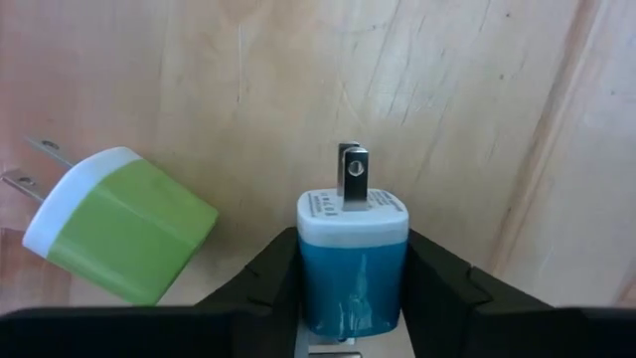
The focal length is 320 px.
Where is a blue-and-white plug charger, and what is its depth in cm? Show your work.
Pixel: (352, 260)
Opposite edges: (300, 244), (407, 239)
Size in the image = √((407 - 300)² + (244 - 239)²) = 107 px
Real size ≈ 2.7 cm
Depth = focal length · real size / size in the image = 320 · 2.7 / 107 = 8.1 cm
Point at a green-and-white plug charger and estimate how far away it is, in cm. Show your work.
Pixel: (118, 224)
Opposite edges: (63, 267), (138, 155)
Size in the image = √((138 - 63)² + (267 - 155)²) = 135 px
Real size ≈ 3.2 cm
Depth = focal length · real size / size in the image = 320 · 3.2 / 135 = 7.6 cm
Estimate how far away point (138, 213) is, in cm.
7.5
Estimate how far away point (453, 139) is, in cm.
10.3
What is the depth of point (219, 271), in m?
0.109
